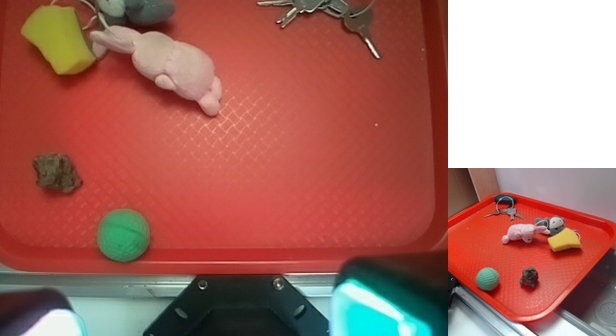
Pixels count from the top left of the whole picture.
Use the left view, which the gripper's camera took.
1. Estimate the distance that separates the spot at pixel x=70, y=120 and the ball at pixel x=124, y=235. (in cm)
11.0
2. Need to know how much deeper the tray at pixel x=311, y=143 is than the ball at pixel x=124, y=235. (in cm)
4.3
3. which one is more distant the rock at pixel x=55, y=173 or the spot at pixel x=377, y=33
spot at pixel x=377, y=33
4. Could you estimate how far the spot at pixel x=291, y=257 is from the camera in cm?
26.5
